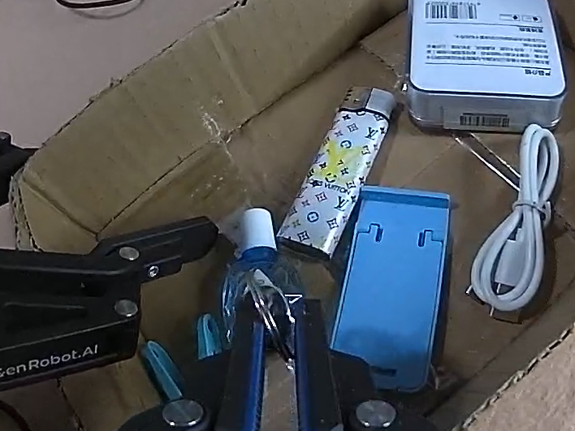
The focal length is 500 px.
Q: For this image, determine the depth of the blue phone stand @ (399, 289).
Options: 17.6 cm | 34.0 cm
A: 17.6 cm
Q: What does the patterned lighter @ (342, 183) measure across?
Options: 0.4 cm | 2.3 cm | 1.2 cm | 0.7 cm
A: 2.3 cm
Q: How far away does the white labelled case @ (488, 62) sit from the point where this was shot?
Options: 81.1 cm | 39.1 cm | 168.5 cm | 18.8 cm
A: 18.8 cm
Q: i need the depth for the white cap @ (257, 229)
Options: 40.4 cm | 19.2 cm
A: 19.2 cm
